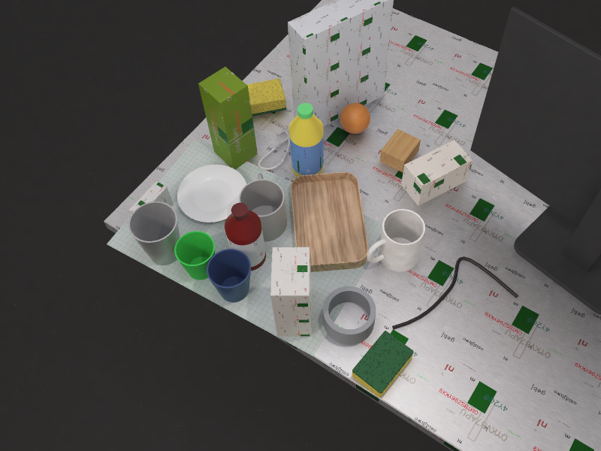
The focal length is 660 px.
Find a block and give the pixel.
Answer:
(400, 149)

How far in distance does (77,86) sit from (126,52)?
240mm

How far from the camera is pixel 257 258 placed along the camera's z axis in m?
1.272

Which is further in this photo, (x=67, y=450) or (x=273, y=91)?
(x=67, y=450)

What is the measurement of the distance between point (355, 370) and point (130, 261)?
1141mm

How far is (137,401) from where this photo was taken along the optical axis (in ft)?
6.081

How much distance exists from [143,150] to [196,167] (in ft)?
3.137

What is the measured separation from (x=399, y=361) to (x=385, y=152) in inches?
18.12

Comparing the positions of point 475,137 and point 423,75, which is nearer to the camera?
point 475,137

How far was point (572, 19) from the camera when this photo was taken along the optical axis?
2601 mm

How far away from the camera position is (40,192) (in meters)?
2.251

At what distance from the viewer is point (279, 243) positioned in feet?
4.371

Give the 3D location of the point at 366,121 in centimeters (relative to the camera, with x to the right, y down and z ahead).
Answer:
(14.4, -22.5, 143.5)

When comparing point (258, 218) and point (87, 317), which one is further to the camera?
point (87, 317)

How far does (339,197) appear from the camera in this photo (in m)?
1.383

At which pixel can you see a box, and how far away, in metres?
(339, 55), 1.339 metres

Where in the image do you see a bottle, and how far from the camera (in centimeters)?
[306, 142], 130.8 centimeters

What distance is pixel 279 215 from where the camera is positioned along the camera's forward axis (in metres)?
1.280

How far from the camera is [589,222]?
1170 mm

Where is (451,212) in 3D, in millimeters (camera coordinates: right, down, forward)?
(308, -27, 1357)
